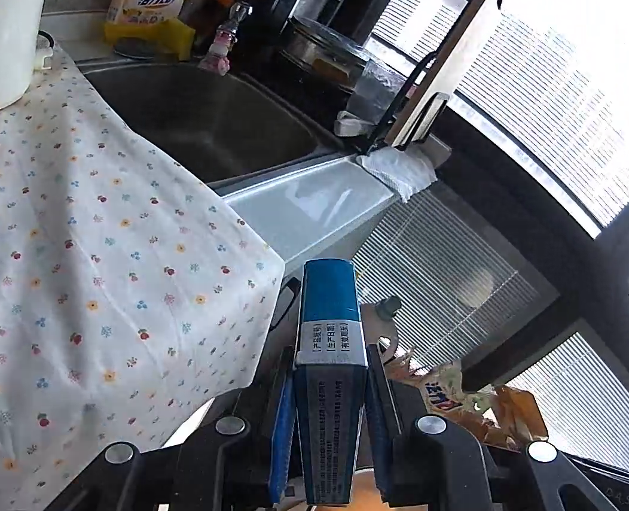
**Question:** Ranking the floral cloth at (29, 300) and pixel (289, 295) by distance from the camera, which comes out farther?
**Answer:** pixel (289, 295)

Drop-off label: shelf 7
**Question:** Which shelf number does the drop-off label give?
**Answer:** Shelf 7

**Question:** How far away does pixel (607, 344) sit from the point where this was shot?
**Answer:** 64.3 cm

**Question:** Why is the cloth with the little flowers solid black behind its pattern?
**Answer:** The cloth isn't black; its background is white.

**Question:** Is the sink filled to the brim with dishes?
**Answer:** No

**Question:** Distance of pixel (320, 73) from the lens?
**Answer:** 56.1 cm

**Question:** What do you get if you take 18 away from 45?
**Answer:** 27

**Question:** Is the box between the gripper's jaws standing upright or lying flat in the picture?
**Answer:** Upright

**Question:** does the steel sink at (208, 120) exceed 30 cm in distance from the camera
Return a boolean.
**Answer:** true

